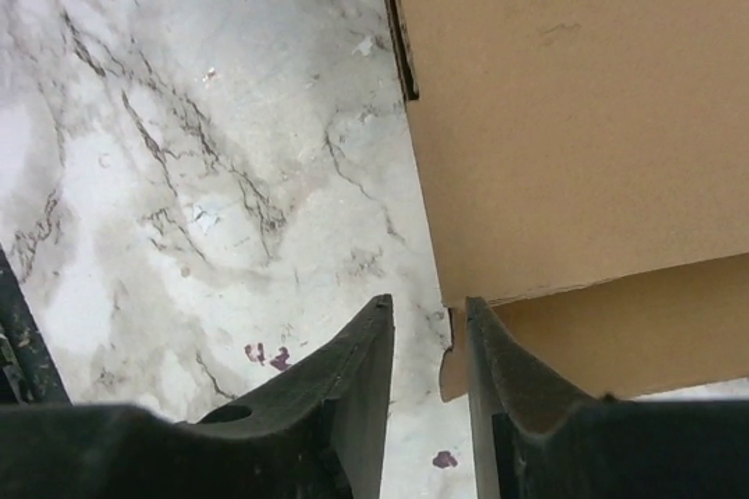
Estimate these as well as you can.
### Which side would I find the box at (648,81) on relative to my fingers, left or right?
right

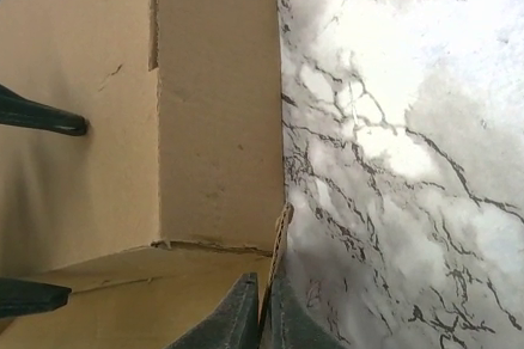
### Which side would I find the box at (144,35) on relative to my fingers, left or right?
left

